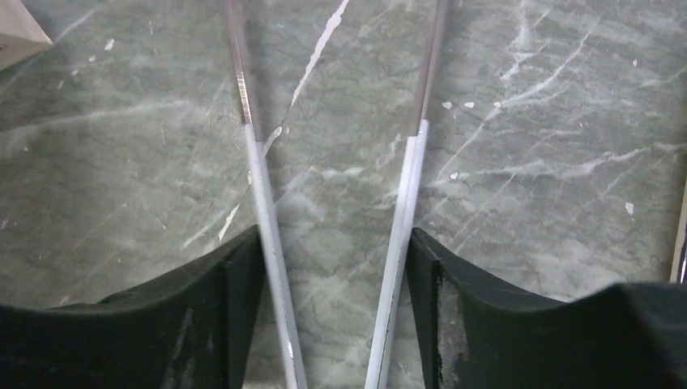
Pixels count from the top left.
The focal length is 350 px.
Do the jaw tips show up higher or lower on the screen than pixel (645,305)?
higher
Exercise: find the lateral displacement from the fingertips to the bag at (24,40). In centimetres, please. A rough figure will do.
15 to the left
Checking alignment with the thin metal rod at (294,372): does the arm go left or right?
left
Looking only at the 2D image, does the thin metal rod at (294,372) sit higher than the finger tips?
no
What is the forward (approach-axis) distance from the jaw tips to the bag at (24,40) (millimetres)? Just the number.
83
